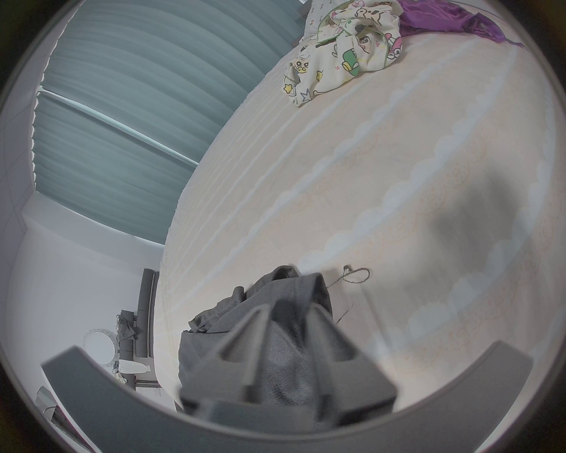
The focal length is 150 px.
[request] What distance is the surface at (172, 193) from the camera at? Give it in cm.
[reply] That's 154.3 cm.
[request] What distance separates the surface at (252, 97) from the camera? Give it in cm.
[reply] 65.7 cm.
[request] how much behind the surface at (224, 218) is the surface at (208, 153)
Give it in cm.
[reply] That's about 58.7 cm.
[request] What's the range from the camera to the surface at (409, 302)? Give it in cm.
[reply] Around 6.8 cm.
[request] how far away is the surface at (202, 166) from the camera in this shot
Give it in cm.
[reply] Roughly 83.0 cm.
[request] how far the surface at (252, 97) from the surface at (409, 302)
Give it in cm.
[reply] Just about 96.9 cm.
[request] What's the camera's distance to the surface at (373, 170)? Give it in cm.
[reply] 11.0 cm, roughly.
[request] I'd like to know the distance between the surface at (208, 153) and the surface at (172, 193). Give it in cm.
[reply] About 107.2 cm apart.
